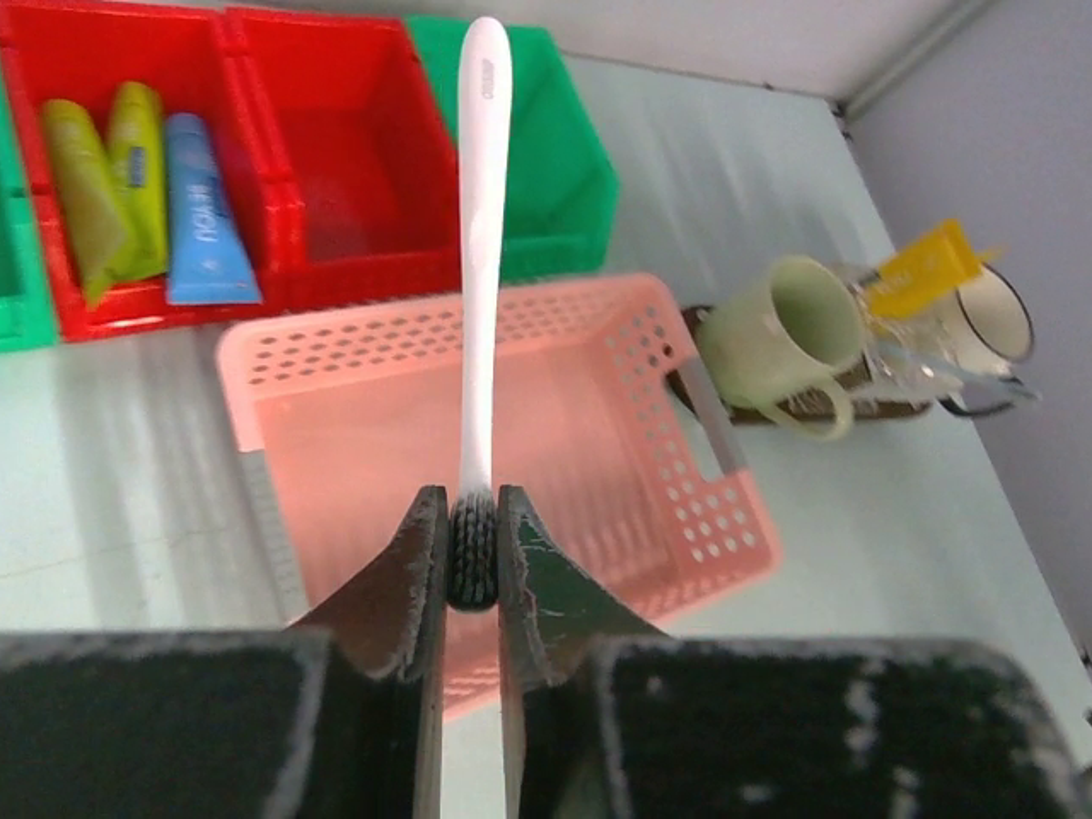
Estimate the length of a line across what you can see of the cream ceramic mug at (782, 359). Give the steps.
Actual size: about 11.2 cm
Edge pixels: (759, 412), (823, 267)
Size in the image = sqrt((823 - 759)^2 + (412 - 267)^2) = 158 px
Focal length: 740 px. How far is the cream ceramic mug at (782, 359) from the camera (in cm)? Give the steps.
Distance = focal length * actual size / size in the image = 740 * 11.2 / 158 = 52.5 cm
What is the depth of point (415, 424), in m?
0.476
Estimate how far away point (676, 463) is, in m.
0.505
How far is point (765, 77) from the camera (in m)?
0.810
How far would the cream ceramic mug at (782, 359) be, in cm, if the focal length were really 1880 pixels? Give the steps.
Distance = focal length * actual size / size in the image = 1880 * 11.2 / 158 = 133.3 cm
